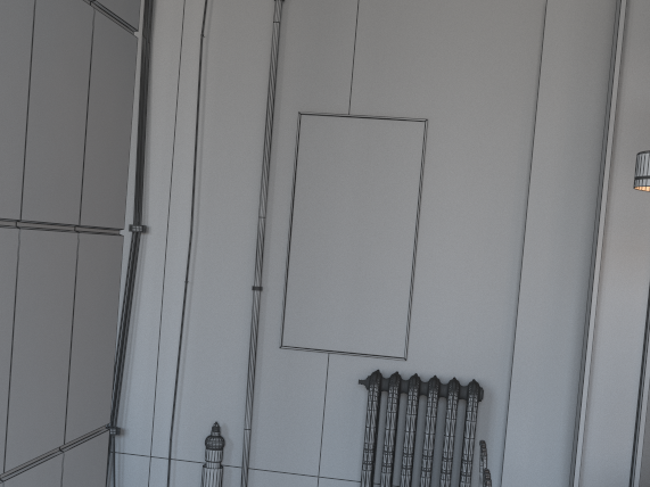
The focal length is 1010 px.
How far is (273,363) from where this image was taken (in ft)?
18.7

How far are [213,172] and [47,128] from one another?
2.44 m

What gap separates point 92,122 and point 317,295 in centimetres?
222

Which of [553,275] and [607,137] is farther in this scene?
[553,275]

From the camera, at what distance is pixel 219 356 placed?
227 inches

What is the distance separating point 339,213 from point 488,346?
1.10m

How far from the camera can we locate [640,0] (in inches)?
192

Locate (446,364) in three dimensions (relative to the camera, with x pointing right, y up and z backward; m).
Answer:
(0.67, -0.67, -5.59)

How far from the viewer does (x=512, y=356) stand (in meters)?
5.40

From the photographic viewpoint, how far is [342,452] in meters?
5.65

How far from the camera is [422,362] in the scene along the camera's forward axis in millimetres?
5607

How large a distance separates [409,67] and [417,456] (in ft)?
7.07

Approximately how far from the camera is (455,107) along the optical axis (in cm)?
561

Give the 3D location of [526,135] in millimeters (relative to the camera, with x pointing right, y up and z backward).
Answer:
(1086, 577, -5553)

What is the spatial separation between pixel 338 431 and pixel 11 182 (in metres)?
3.03

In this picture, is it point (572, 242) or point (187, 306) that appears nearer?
point (572, 242)

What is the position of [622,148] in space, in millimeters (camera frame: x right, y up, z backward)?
(1403, 446, -4881)

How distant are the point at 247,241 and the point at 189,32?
1240 mm

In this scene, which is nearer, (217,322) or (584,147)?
(584,147)

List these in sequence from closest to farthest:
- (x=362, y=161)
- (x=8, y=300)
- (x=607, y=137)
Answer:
(x=8, y=300), (x=607, y=137), (x=362, y=161)

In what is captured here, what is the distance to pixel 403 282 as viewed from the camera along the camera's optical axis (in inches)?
221

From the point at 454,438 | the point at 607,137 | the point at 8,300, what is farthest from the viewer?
the point at 454,438

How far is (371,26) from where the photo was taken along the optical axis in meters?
5.67
